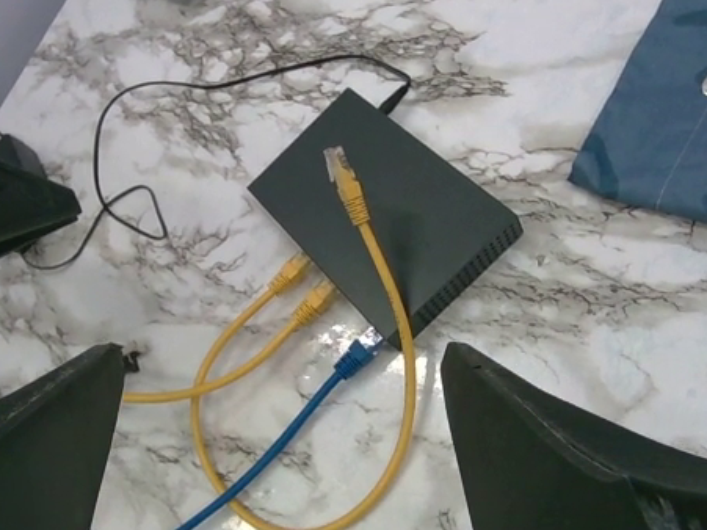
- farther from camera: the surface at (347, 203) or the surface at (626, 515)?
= surface at (347, 203)
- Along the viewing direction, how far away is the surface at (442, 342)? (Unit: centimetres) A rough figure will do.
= 36
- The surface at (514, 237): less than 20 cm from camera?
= no
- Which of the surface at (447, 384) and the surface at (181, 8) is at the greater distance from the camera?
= surface at (181, 8)
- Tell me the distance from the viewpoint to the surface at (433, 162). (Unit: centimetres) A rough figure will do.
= 38
